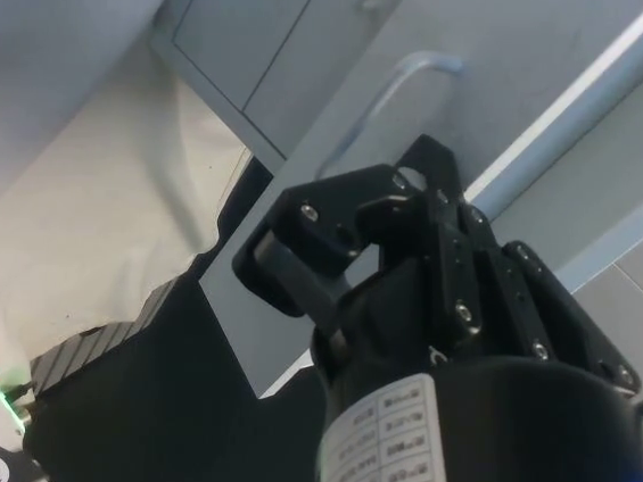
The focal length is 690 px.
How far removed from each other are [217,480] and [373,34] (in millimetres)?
854

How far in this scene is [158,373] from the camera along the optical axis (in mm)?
1177

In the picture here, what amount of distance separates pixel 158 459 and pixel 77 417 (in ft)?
0.464

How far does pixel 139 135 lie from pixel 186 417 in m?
0.643

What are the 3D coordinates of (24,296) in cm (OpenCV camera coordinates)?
(-31.1, 5.8, 73.4)

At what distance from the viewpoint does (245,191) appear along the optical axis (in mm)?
1063

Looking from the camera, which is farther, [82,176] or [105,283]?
[105,283]

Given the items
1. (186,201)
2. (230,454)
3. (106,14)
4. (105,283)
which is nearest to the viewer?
(106,14)

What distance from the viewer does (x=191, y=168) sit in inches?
29.62

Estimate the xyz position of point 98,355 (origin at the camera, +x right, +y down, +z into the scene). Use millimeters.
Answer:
(-361, 186, 1127)

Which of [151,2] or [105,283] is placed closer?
[151,2]

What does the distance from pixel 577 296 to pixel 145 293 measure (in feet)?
2.829

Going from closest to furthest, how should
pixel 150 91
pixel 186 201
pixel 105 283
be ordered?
pixel 150 91, pixel 186 201, pixel 105 283

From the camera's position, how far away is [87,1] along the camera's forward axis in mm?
446

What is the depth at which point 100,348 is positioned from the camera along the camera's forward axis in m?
1.110

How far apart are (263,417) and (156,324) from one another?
24.9 cm

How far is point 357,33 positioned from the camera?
45.4 cm

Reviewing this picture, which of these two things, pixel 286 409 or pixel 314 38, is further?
pixel 286 409

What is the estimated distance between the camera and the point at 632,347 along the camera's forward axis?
1.368 meters

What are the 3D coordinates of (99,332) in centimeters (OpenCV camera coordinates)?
(-33.3, 13.8, 104.4)

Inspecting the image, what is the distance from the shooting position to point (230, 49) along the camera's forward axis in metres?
0.511

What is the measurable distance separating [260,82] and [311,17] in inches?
2.49

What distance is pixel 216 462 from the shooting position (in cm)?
111.6
